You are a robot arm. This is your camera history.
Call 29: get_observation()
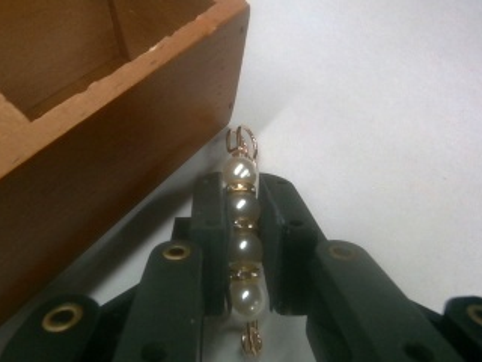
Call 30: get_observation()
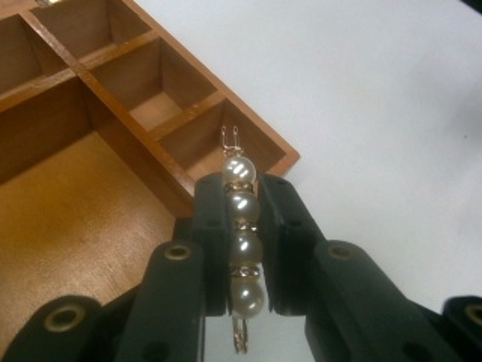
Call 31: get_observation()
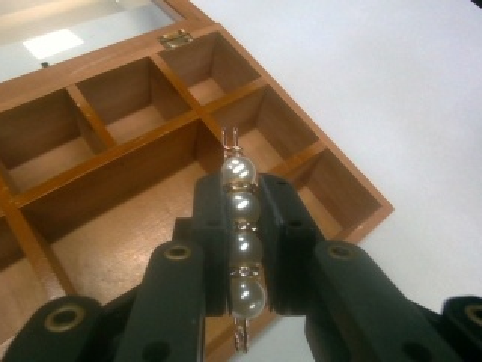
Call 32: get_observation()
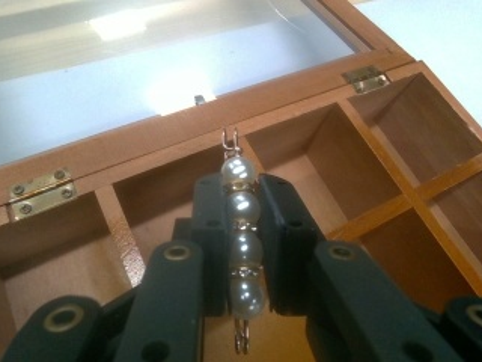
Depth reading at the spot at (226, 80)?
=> 0.228 m.
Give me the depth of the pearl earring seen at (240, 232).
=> 0.089 m.
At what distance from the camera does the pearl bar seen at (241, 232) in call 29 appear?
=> 0.089 m.
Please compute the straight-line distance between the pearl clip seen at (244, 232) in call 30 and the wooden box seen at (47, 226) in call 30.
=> 0.153 m.
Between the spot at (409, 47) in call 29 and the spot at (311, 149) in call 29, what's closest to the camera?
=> The spot at (311, 149) in call 29.
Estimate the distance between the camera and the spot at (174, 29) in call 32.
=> 0.240 m.
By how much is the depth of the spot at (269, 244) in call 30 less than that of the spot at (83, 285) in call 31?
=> 0.112 m.
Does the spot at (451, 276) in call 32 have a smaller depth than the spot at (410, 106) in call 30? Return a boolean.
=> True
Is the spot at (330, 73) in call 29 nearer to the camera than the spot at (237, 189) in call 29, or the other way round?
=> The spot at (237, 189) in call 29.
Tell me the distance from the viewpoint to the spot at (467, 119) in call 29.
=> 0.150 m.
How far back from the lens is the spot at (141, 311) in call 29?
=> 0.053 m.
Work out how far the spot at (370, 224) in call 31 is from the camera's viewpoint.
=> 0.213 m.
